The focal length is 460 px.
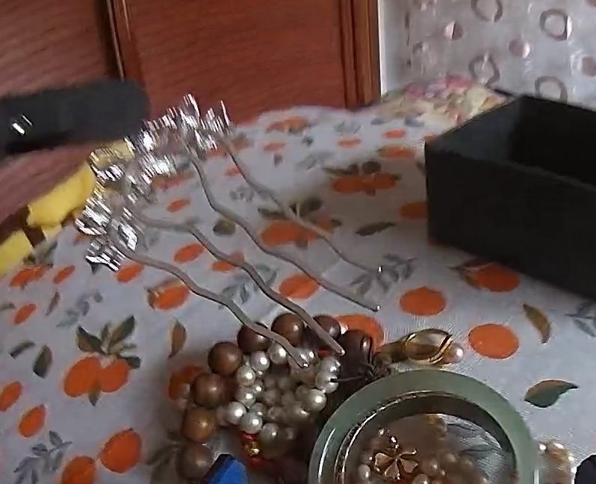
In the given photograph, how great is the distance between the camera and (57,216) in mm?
605

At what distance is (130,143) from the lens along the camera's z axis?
0.138m

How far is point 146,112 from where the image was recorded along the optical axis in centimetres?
13.6

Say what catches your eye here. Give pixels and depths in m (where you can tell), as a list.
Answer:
- silver hairpin (234, 255): 0.267 m
- pale green jade bangle (425, 405)

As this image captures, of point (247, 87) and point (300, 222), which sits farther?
point (247, 87)

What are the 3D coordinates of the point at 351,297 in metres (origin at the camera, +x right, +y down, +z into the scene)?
(0.025, 0.026, 0.216)

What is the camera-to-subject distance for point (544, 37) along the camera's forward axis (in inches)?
66.55

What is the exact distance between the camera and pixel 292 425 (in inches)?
5.95

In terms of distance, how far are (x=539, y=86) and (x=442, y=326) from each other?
6.734ft

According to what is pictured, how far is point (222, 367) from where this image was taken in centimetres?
16.6

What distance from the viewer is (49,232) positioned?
23.61 inches

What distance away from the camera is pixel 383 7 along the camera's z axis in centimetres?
214.6

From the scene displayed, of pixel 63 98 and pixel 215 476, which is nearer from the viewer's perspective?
pixel 215 476

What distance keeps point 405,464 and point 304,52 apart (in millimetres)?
1222

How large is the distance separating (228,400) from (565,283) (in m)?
0.159

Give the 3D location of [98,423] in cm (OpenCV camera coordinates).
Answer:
(-9.4, 7.4, 18.2)

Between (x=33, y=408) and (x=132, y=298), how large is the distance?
0.085 m

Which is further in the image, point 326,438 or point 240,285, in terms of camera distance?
point 240,285
